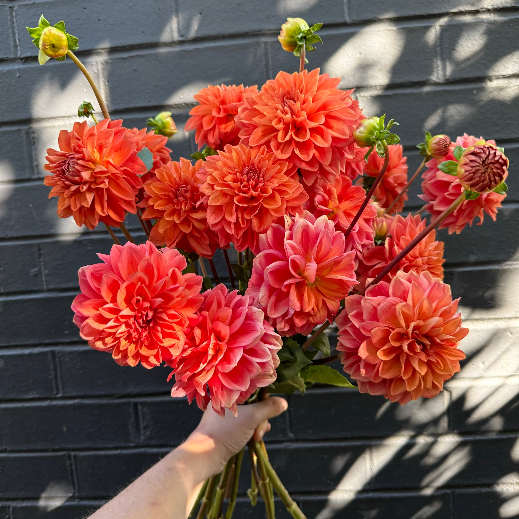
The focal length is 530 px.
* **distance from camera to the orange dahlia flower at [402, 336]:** 48.1 centimetres.
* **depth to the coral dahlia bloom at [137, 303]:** 45.6 centimetres.
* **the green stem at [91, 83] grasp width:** 0.6 centimetres.
